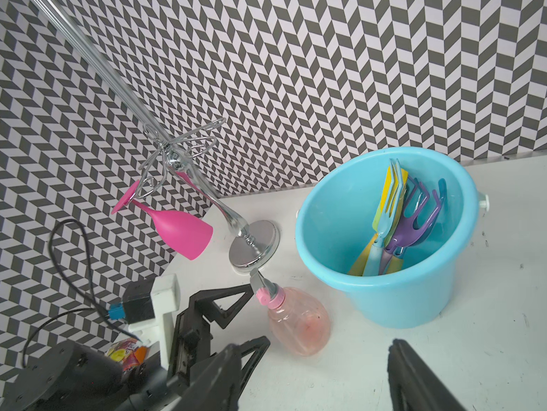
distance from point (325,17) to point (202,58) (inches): 12.2
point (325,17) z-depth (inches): 17.1
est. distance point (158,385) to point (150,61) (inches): 27.4
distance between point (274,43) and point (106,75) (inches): 20.7
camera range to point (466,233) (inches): 8.2
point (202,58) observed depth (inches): 23.5
